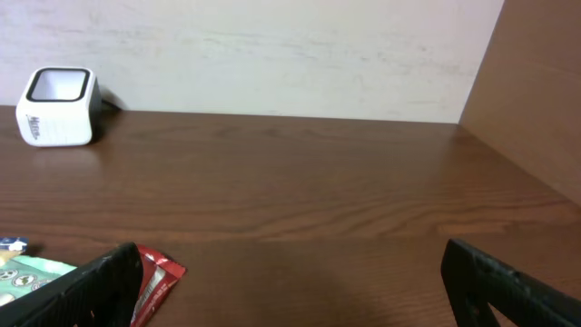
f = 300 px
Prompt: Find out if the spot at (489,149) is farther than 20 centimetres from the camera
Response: yep

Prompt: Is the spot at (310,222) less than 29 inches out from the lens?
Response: yep

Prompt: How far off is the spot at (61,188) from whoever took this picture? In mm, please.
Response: Roughly 357 millimetres from the viewpoint.

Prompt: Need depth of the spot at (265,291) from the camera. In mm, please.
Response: Its depth is about 265 millimetres.

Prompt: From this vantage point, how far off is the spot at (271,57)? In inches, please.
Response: Roughly 21.8 inches.

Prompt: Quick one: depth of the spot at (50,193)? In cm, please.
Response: The camera is 34.7 centimetres from the spot at (50,193).

